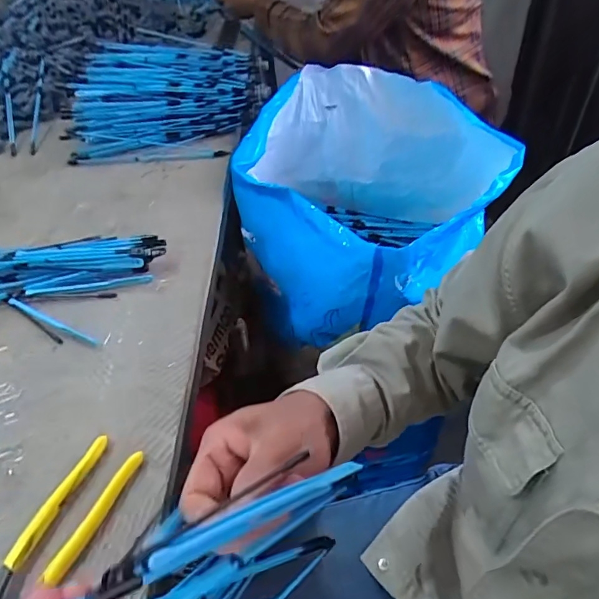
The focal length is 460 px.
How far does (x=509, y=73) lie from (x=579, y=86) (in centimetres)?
19.9

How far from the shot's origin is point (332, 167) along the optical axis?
2.726ft

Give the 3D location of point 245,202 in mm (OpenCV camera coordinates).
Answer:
(-81, -143, 673)

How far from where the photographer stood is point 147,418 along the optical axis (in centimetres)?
40.9

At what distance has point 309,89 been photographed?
2.451 feet

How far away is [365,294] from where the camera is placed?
53.3cm

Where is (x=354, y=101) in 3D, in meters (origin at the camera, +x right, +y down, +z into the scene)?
(0.093, -0.335, 0.768)

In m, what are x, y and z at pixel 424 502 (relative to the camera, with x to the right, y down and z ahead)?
(0.136, 0.221, 0.497)

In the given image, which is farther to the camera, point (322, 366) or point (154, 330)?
point (154, 330)

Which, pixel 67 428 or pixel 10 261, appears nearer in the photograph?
pixel 67 428

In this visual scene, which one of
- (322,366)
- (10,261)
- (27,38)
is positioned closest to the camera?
(322,366)

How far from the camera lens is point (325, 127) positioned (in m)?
0.79

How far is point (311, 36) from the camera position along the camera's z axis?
893mm

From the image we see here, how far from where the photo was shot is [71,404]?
16.96 inches

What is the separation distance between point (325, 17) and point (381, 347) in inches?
28.50

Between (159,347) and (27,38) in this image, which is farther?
(27,38)

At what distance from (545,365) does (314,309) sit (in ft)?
1.26

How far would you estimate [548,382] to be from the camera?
9.47 inches

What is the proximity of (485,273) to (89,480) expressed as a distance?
34.3cm

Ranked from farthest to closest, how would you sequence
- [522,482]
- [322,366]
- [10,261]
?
1. [10,261]
2. [322,366]
3. [522,482]

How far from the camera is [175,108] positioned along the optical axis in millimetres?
698

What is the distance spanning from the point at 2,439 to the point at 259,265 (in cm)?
43.4

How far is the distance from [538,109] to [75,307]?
1.45 meters
